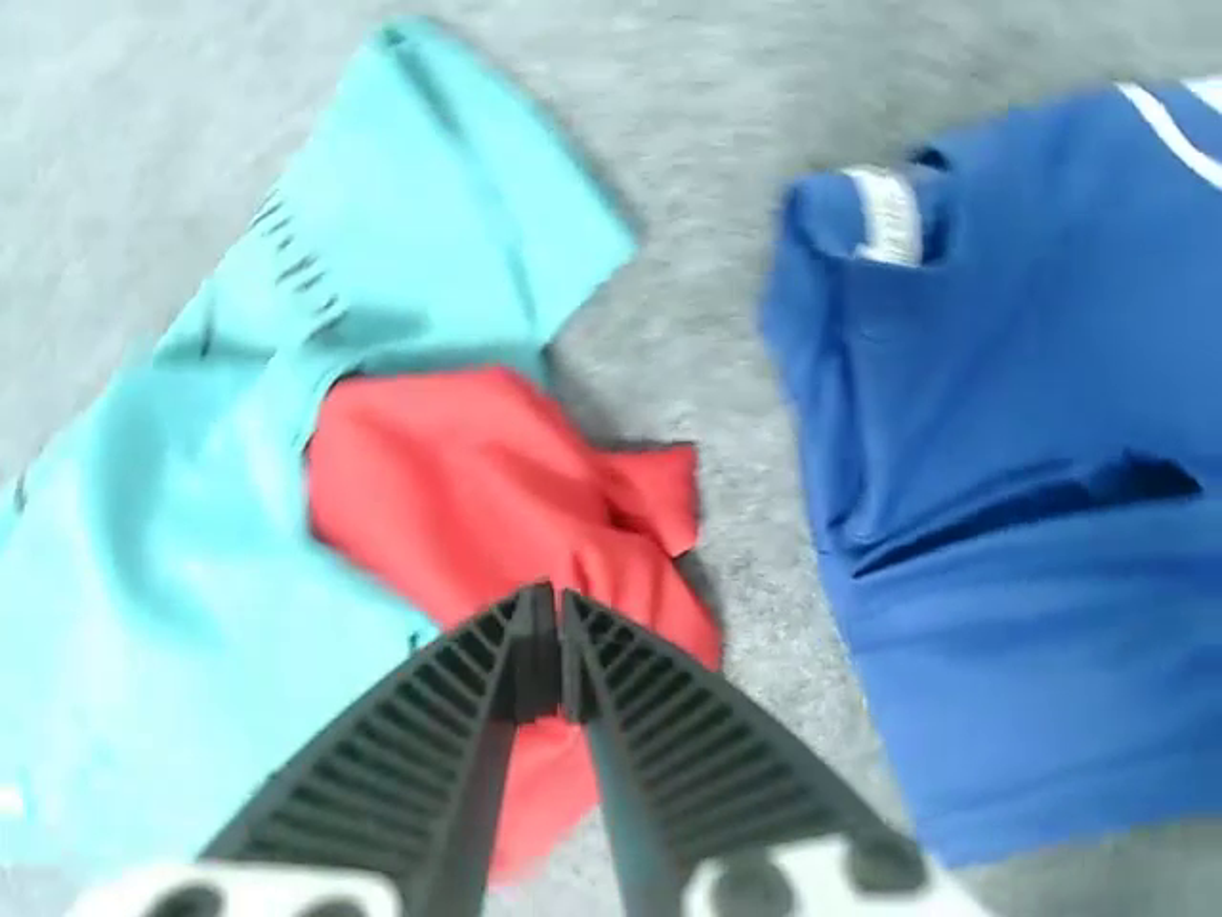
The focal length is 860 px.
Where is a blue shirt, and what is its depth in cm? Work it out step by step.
Position in the image: (990, 316)
Edge pixels: (990, 123), (990, 858)
Apparent span = 858 − 123 = 735 px
Actual span ≈ 21.5 cm
Depth = focal length × actual span / apparent span = 860 × 21.5 / 735 = 25.2 cm
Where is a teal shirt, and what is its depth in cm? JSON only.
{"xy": [184, 635], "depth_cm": 24.5}
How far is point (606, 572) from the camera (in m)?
0.24
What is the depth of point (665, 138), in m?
0.28
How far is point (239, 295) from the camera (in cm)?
30.0
